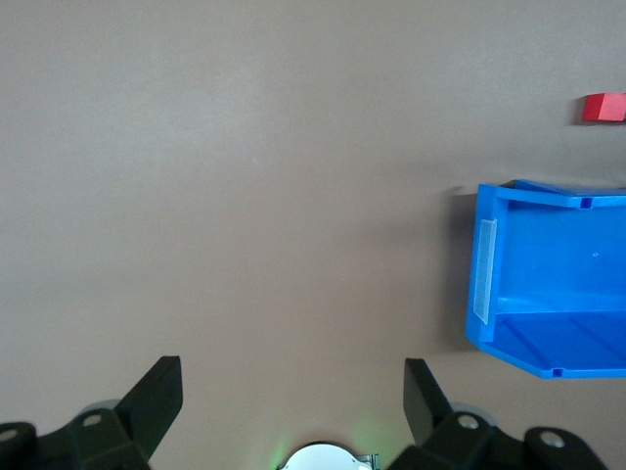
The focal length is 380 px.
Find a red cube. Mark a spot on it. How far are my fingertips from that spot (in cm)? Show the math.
Where the fingertips would meet: pixel (292, 382), depth ≈ 16.4 cm
Red cube: pixel (605, 107), depth ≈ 51.8 cm
Forward = object depth - fingertip depth = 51.8 - 16.4 = 35.4 cm
Right of the fingertips ≈ 41.0 cm
Down from the fingertips ≈ -24.4 cm
Distance = sqrt(forward^2 + right^2 + down^2) = sqrt(35.4^2 + 41.0^2 + (-24.4)^2) = 59.4 cm
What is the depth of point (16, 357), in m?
0.666
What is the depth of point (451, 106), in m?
0.544
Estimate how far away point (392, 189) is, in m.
0.576
